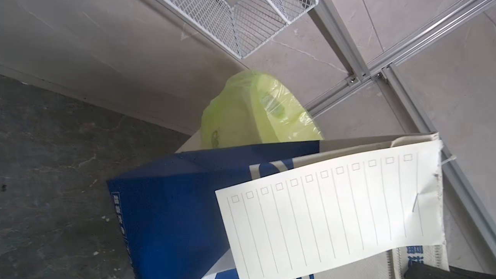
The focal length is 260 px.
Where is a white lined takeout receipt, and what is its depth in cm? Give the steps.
Position in the image: (308, 219)
Opposite edges: (228, 239), (442, 188)
Apparent span = sqrt((442 - 228)**2 + (239 - 188)**2) = 220 px
True span ~ 13.9 cm
Depth = focal length * true span / apparent span = 260 * 13.9 / 220 = 16.4 cm
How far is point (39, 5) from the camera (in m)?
0.363
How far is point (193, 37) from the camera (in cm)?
47.6
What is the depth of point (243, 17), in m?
0.402
